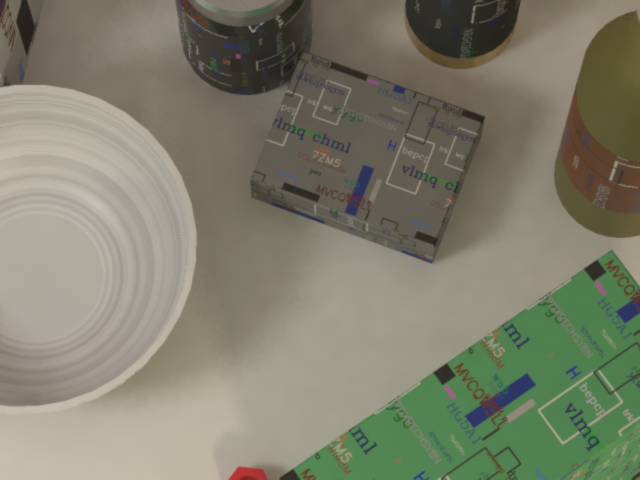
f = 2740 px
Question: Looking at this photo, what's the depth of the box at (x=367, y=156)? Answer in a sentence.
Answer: It's about 1.24 metres away.

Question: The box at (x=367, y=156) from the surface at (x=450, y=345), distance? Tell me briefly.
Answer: Estimated: 0.09 metres.

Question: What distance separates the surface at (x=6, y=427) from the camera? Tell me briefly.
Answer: 1.24 metres, roughly.

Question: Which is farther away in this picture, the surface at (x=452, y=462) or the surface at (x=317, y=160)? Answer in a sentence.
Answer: The surface at (x=317, y=160) is the more distant one.

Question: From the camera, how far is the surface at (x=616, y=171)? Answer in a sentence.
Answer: It's about 1.17 metres away.

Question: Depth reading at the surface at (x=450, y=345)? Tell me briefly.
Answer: 1.25 metres, roughly.

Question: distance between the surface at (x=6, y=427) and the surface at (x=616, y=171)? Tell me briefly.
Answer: approx 0.30 metres

